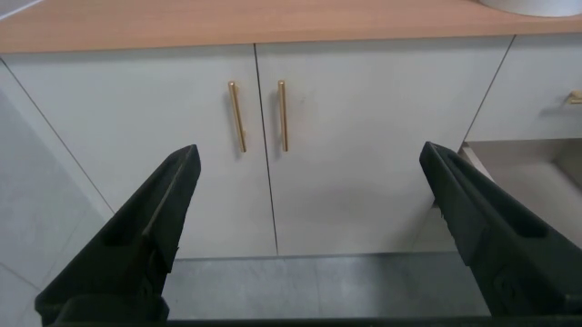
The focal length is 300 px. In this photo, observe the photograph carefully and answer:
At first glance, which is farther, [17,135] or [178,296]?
[178,296]

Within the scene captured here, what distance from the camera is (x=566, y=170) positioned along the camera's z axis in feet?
2.433

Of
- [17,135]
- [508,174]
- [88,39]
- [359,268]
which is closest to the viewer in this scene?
[88,39]

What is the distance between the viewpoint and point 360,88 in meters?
0.480

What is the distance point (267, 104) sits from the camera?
0.493m

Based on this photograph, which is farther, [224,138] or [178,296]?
[178,296]

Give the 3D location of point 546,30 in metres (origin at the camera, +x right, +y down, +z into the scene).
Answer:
(0.369, -0.196, 0.417)

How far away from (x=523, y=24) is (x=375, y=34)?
0.710 ft

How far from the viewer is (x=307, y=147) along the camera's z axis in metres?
0.567

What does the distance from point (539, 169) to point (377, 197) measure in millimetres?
444

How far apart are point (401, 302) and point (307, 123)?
660mm

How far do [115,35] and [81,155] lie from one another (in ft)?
0.916

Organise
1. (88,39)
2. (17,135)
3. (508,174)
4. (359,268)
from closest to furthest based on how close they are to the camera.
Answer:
(88,39), (17,135), (508,174), (359,268)

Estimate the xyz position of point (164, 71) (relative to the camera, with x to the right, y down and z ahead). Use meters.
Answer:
(-0.190, -0.146, 0.447)

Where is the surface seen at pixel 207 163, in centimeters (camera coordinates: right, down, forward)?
(-16.3, -0.6, 59.2)

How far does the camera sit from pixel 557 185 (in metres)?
0.710

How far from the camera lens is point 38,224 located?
1.831ft

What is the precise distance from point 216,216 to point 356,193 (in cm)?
34.1

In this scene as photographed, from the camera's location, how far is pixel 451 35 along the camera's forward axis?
0.412 metres

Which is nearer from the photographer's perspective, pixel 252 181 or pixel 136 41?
pixel 136 41

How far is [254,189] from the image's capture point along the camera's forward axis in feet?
2.138

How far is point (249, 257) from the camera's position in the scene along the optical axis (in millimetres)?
952

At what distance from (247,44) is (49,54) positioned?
0.967ft
